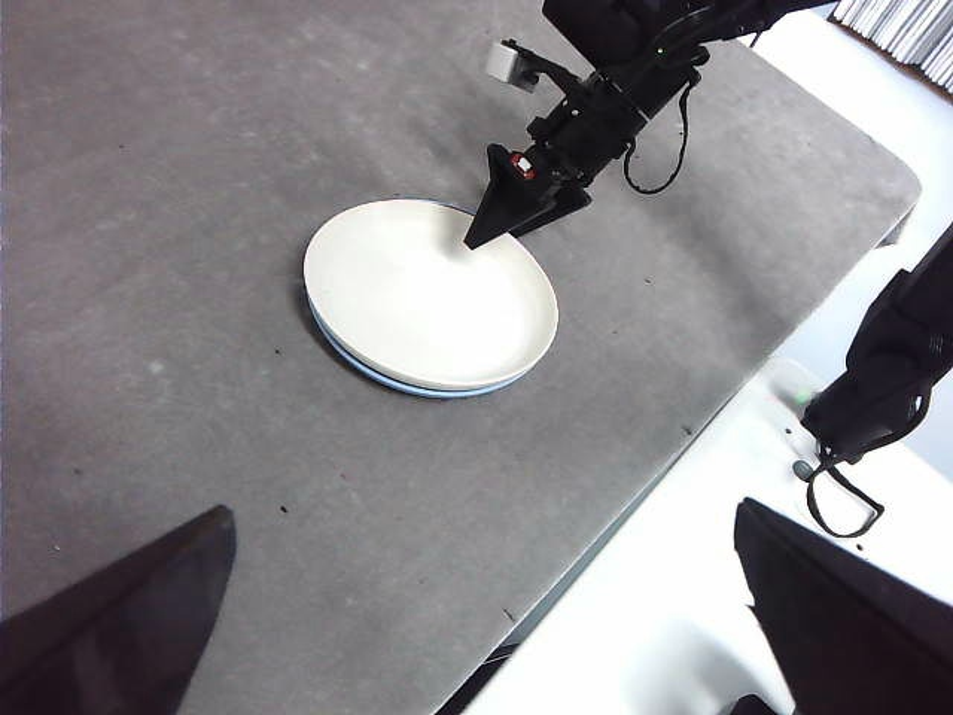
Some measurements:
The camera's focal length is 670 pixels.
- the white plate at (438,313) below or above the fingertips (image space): Above
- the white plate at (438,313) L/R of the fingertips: Left
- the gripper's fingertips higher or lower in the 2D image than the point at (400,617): Higher
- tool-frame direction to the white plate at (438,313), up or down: Down
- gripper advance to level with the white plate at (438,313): 16 inches
